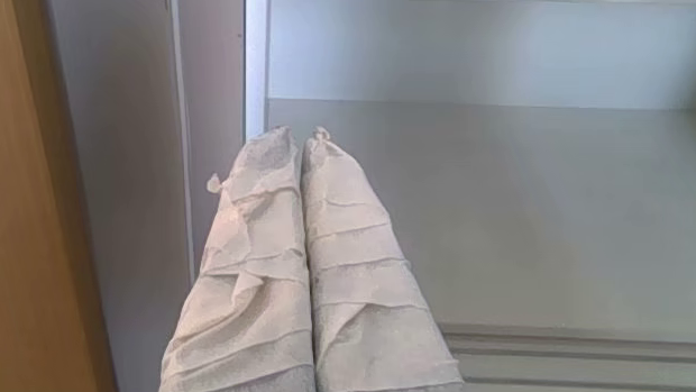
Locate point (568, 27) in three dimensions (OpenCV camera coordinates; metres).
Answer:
(0.334, -0.261, 1.202)

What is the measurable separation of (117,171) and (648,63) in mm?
950

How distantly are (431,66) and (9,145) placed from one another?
873mm

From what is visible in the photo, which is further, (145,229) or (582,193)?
(582,193)

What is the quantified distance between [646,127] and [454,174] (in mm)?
358

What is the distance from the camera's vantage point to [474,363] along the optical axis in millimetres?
889

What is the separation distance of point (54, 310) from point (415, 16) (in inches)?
30.89

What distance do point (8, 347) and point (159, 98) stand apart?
24.3 centimetres

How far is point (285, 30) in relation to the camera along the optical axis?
1.15 meters

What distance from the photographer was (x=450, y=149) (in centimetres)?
117.3

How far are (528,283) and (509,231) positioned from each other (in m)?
0.09

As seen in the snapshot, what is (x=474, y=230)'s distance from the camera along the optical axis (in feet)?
3.44

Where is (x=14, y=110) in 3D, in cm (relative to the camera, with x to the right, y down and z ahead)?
(-20.3, -5.2, 42.2)

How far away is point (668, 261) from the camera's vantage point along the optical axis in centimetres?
104.9

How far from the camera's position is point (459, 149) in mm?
1176

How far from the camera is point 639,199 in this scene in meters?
1.14

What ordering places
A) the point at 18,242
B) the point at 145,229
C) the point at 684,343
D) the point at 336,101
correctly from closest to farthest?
1. the point at 18,242
2. the point at 145,229
3. the point at 684,343
4. the point at 336,101

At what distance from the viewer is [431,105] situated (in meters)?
1.26

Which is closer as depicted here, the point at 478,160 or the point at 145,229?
the point at 145,229

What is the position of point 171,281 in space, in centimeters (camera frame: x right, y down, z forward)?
(-17.2, 8.3, 70.3)

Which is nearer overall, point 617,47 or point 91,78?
point 91,78

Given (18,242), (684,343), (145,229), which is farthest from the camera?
(684,343)

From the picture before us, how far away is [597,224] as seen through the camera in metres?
1.08
